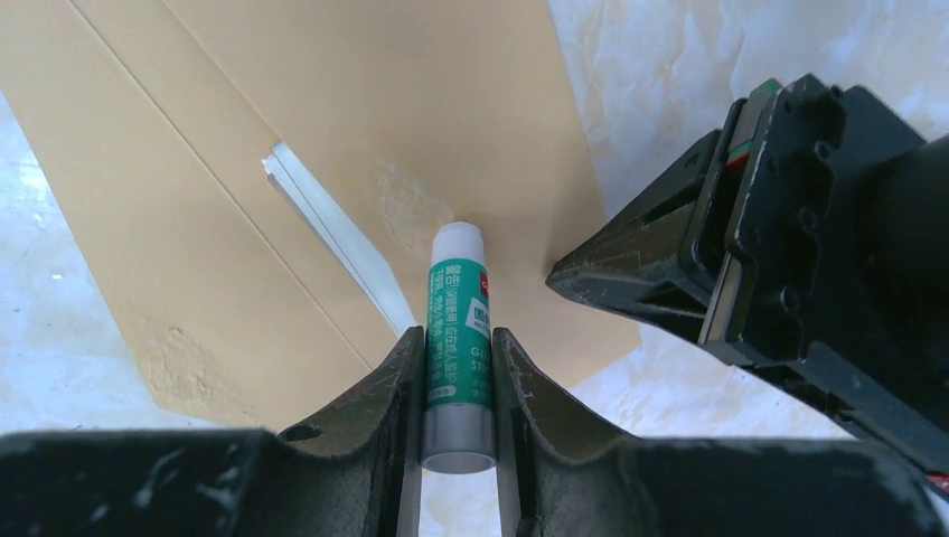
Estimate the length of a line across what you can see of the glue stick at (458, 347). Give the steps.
Actual size ≈ 1.7 cm
Edge pixels: (426, 347), (489, 347)
Size in the image = 489 - 426 = 63 px
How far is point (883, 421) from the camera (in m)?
0.099
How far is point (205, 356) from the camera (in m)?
0.162
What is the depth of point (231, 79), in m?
0.127
